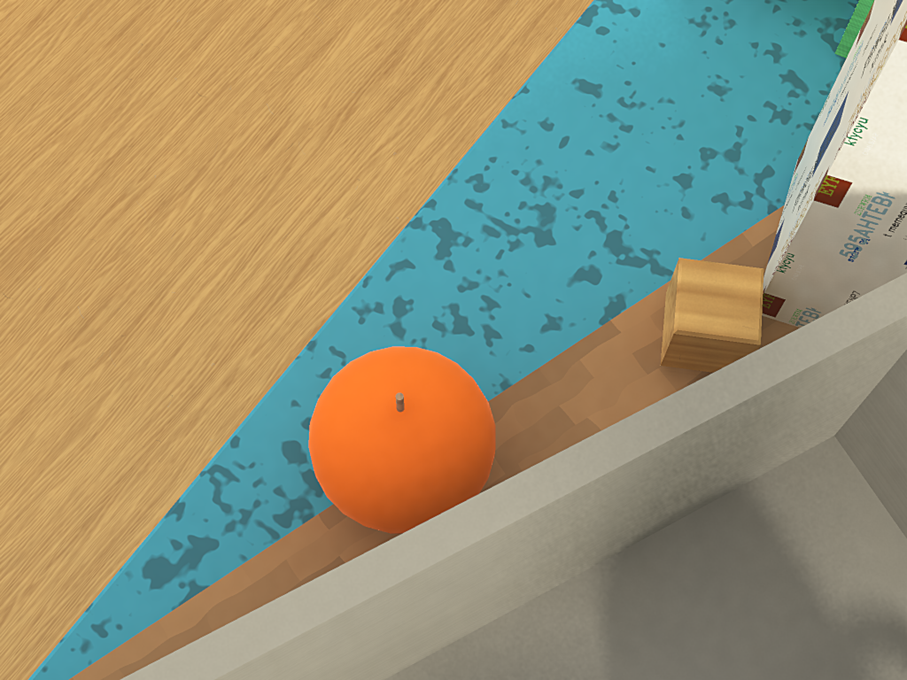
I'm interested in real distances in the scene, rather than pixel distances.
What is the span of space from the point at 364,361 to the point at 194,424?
3.471 ft

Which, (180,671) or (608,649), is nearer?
(180,671)

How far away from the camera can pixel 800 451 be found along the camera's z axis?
1.452ft

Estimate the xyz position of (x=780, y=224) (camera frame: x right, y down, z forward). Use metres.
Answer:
(0.126, -0.044, 0.482)

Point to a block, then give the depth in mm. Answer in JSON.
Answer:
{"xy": [711, 314], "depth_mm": 440}

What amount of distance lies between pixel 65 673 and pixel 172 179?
3.968 feet

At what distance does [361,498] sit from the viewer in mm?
398

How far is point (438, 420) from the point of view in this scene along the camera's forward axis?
0.40 m

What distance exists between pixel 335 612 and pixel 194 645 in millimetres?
35

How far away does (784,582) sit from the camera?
0.43 meters

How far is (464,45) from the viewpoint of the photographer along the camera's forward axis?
1.66m

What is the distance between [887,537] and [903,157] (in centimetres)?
14.2

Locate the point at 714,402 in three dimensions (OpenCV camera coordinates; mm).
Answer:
(69, 16, 330)

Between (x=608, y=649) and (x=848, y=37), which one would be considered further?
(x=848, y=37)

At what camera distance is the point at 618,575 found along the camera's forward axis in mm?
429

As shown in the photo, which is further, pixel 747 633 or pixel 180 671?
pixel 747 633

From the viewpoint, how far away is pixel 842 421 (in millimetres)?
434

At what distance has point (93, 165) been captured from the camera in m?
1.57
